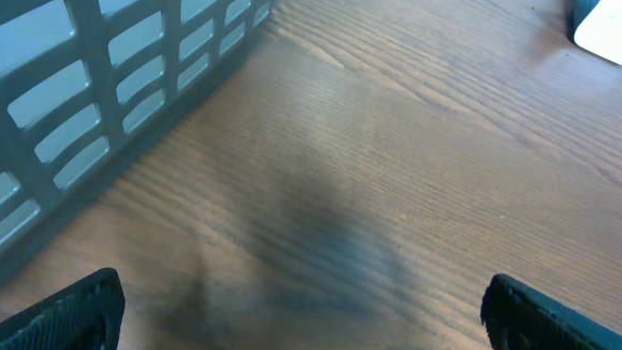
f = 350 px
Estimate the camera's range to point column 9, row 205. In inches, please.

4.7

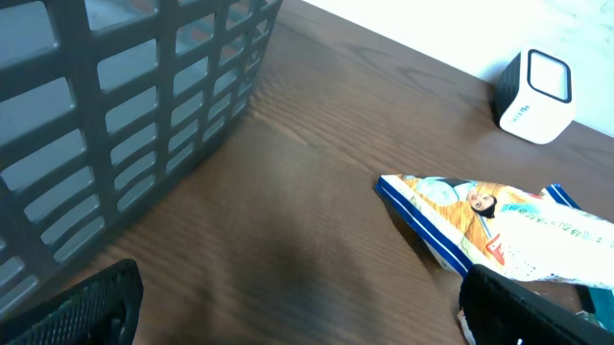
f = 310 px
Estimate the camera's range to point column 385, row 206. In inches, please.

11.6

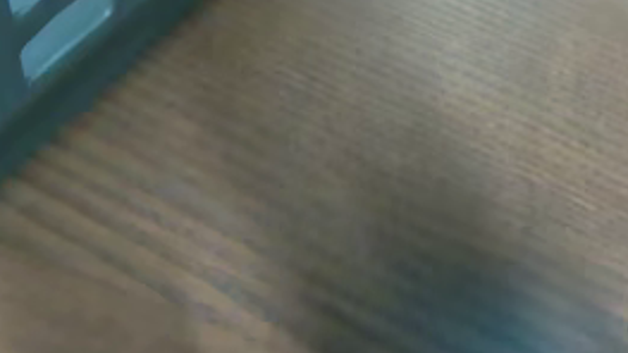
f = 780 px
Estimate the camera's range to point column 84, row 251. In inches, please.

8.0

